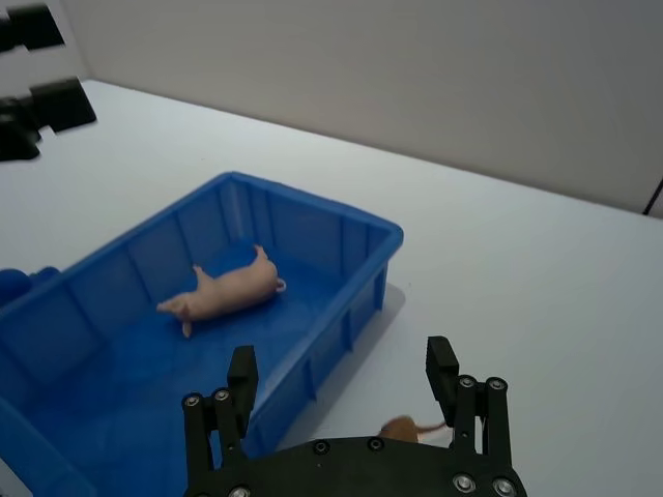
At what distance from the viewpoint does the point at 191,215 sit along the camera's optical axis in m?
0.340

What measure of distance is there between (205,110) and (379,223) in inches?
19.09

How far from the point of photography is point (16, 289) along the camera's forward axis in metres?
0.314

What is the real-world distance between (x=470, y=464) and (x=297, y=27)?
0.541 m

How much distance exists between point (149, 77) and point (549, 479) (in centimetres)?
79.9

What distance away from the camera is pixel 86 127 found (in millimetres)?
631

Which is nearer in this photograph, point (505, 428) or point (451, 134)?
point (505, 428)

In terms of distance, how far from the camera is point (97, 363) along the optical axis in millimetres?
293

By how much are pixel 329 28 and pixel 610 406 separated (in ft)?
1.562

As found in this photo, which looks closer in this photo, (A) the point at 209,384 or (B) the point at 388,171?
(A) the point at 209,384

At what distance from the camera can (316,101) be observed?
570 millimetres

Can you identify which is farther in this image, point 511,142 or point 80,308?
point 511,142

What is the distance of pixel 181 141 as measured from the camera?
1.930ft

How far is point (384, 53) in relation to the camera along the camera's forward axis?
479 mm

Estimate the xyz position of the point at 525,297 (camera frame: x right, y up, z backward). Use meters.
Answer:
(0.164, -0.041, -0.340)

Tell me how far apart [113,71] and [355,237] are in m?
0.702

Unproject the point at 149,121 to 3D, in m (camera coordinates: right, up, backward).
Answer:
(-0.284, 0.202, -0.641)

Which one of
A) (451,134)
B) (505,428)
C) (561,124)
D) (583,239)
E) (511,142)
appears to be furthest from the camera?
(451,134)

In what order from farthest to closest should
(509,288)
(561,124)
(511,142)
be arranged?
(511,142)
(561,124)
(509,288)

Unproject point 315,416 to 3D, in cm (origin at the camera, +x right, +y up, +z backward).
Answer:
(-0.9, -10.9, -26.3)

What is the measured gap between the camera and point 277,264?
372 millimetres

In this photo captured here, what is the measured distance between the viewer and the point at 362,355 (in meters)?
0.300

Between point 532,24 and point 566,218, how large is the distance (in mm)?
194
